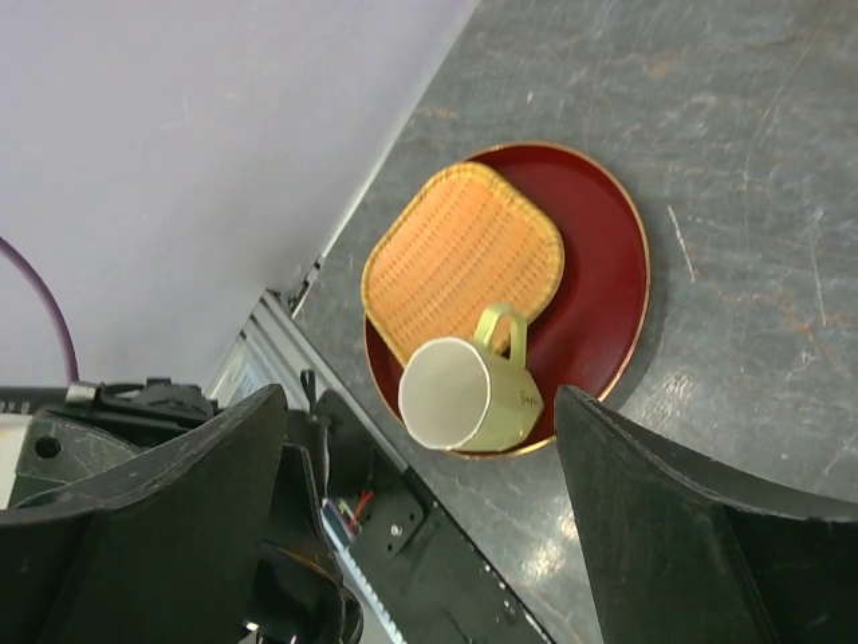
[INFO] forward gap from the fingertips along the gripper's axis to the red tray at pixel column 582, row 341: 19.6 cm
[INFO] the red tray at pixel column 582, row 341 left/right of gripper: Right
